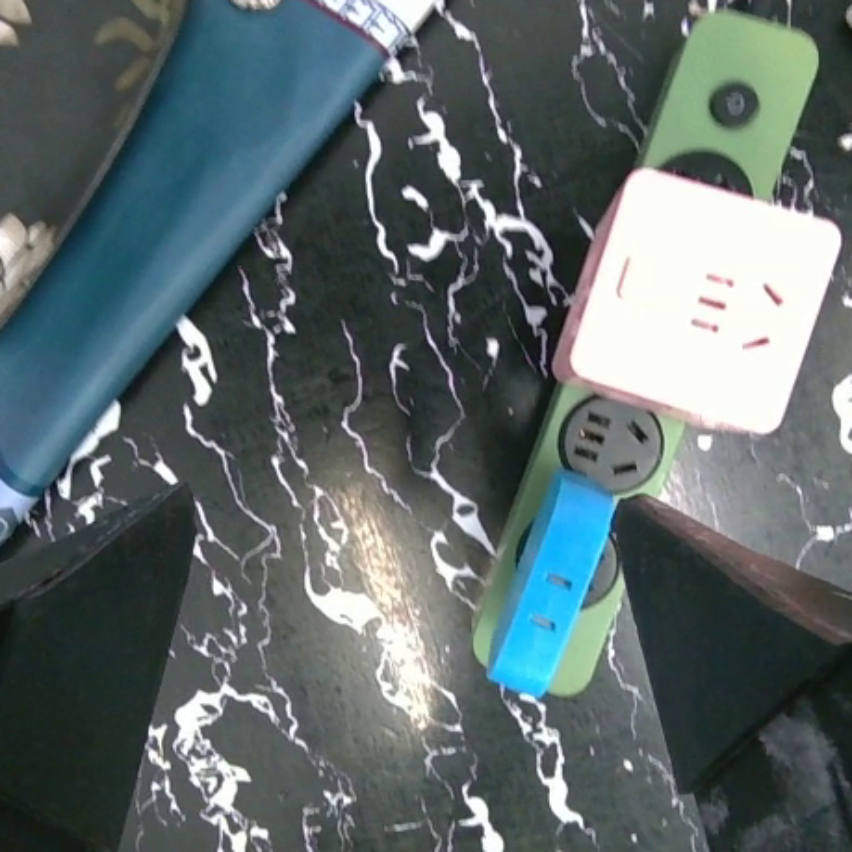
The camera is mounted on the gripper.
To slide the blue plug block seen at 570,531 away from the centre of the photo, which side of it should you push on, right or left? left
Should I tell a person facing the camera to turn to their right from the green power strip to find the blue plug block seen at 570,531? yes
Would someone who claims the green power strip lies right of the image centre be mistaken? no
